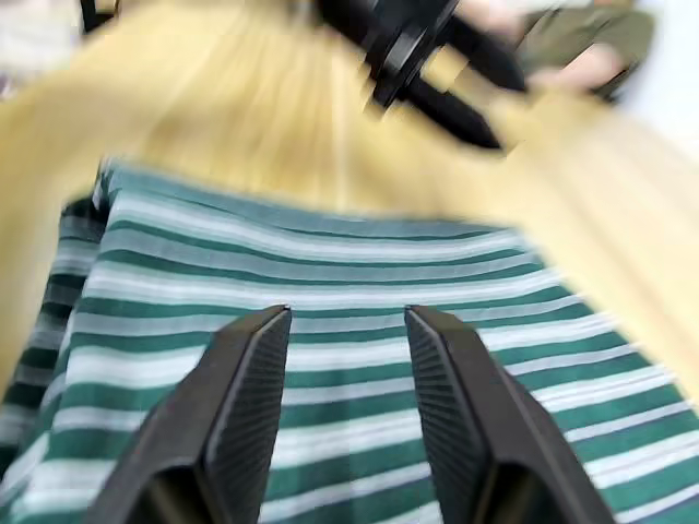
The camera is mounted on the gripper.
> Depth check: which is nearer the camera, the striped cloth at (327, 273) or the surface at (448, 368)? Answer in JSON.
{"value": "surface at (448, 368)"}
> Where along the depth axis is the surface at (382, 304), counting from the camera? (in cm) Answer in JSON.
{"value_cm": 18.5}
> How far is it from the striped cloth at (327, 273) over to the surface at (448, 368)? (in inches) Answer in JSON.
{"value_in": 5.1}
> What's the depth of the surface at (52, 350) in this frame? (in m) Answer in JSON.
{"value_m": 0.126}
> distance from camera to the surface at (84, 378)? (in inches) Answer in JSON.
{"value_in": 4.6}
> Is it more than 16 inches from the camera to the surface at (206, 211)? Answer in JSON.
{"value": false}
